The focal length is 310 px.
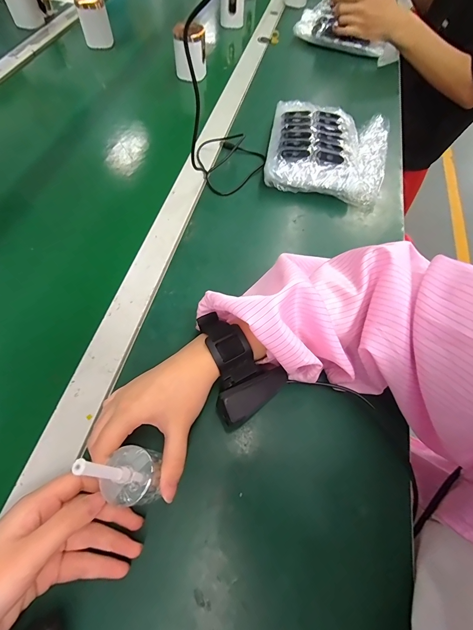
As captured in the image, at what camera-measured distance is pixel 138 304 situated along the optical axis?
1.166 ft

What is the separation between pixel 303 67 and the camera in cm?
67.9

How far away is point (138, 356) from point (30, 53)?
0.746 metres

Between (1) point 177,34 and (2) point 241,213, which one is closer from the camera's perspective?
(2) point 241,213

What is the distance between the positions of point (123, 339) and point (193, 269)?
0.400 ft

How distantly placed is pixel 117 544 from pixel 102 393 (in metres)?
0.127

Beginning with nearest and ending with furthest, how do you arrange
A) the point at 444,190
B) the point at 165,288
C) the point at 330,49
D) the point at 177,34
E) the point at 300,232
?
the point at 165,288 < the point at 300,232 < the point at 177,34 < the point at 330,49 < the point at 444,190

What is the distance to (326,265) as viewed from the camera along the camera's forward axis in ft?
1.057

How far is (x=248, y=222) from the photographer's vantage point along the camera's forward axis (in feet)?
1.438

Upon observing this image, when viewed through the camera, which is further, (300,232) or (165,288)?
(300,232)

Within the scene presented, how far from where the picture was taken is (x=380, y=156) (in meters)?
0.497

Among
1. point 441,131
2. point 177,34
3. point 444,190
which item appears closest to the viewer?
point 177,34

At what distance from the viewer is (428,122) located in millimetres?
850

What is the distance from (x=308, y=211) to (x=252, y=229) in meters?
0.089

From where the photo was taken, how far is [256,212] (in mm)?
444

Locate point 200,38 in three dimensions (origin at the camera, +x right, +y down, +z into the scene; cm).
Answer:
(-6.5, -50.7, 56.4)

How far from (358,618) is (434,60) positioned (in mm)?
978

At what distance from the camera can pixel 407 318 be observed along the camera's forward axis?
0.834ft

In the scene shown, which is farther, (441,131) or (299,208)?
(441,131)

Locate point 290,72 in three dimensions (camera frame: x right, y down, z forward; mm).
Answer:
(120, -533, 677)

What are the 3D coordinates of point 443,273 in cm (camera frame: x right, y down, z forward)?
(17.1, -3.5, 25.5)

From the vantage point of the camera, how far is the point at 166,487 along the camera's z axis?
238mm

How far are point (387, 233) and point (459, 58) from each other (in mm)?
537
